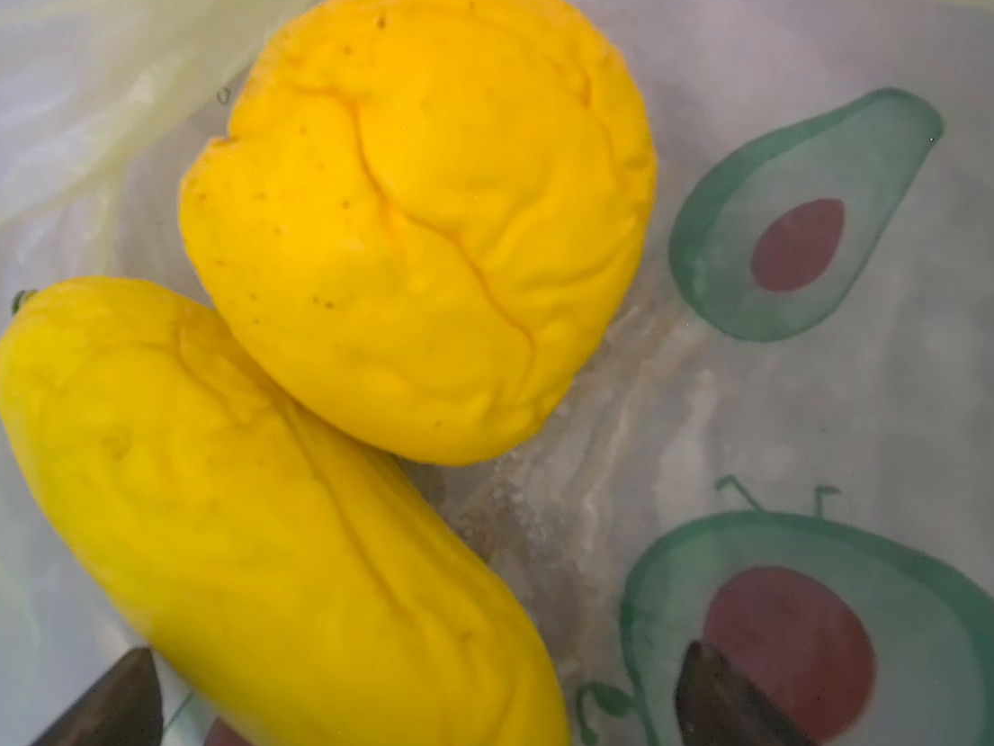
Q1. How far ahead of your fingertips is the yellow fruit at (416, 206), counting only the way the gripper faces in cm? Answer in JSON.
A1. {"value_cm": 1.6}

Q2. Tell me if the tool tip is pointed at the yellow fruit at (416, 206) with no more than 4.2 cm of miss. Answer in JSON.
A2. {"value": false}

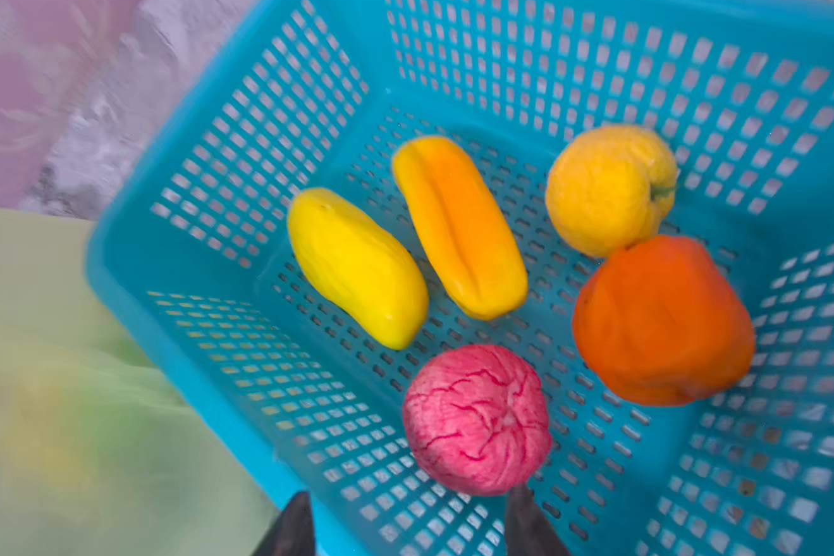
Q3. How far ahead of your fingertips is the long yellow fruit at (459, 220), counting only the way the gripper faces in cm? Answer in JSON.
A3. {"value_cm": 16.7}

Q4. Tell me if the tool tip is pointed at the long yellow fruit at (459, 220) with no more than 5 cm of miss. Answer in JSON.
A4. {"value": true}

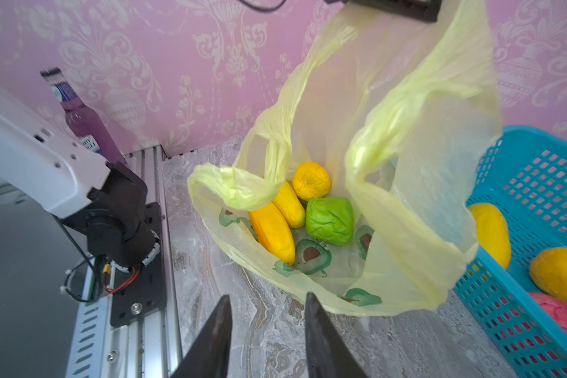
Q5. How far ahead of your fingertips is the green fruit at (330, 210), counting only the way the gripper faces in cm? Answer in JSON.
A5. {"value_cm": 20.5}

